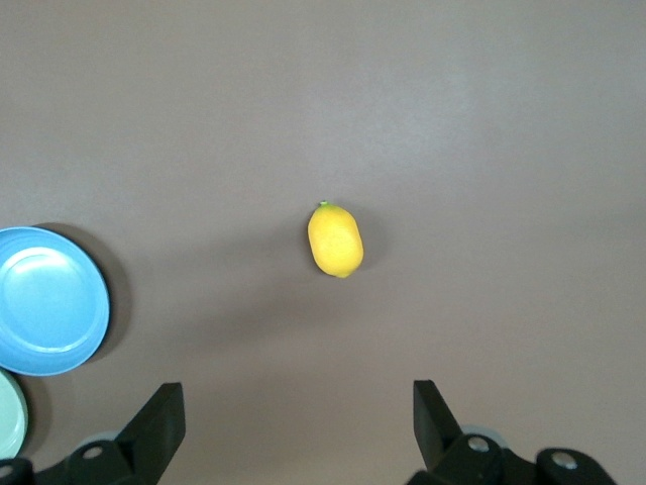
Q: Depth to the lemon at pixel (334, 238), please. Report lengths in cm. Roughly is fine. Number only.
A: 44
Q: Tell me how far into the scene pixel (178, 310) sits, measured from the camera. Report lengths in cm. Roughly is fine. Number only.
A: 52
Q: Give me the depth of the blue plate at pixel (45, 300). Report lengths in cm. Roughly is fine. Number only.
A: 51
